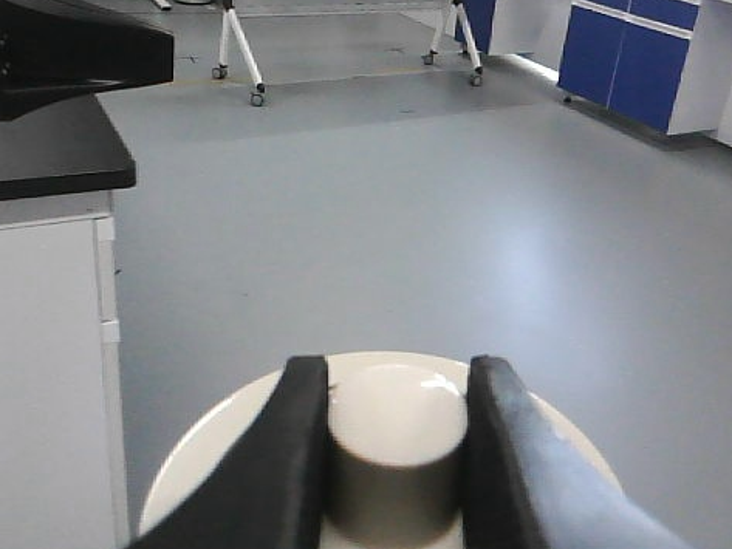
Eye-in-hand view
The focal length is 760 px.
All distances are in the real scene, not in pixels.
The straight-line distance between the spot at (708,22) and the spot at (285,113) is 1.87 meters.
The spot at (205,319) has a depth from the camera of 2.00 meters.
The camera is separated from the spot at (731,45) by 3.23 meters.
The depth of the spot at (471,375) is 0.12 meters.
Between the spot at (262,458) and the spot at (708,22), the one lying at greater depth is the spot at (708,22).
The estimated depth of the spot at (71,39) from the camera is 0.30 meters.
